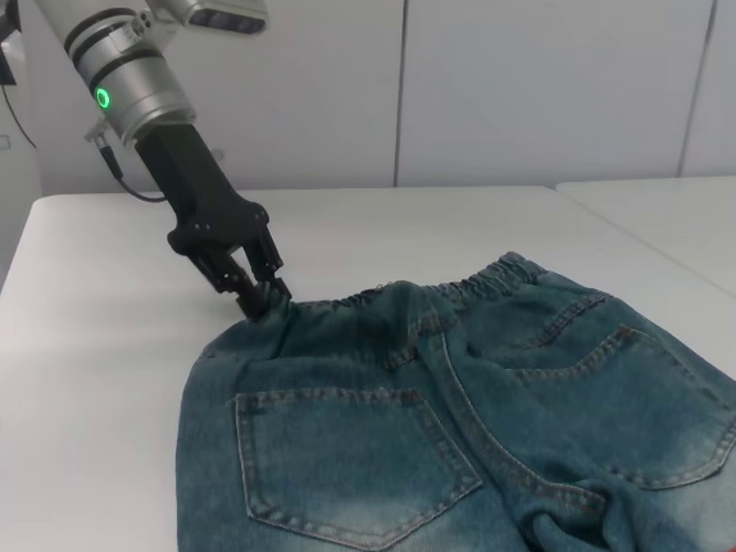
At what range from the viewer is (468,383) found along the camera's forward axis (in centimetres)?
45.3

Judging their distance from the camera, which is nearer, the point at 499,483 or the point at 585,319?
the point at 499,483

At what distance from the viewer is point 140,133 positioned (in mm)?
481

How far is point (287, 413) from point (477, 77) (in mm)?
536

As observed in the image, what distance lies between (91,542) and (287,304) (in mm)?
215

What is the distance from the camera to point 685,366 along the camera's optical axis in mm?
467

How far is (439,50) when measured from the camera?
2.741 ft

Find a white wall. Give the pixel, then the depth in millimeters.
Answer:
(546,68), 870 millimeters

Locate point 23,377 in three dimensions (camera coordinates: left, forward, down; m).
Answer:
(0.212, 0.490, 0.063)

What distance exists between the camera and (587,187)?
3.084 feet

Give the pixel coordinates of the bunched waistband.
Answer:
(393, 301)

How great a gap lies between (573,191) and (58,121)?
577 millimetres

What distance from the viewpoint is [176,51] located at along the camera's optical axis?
0.784 metres

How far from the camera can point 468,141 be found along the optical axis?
0.895 m

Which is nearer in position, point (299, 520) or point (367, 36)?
point (299, 520)

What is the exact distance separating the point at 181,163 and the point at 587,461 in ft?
0.961

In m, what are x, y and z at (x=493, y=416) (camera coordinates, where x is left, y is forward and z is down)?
(-0.069, 0.426, 0.078)

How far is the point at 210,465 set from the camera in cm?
40.2

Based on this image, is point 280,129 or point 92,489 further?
point 280,129
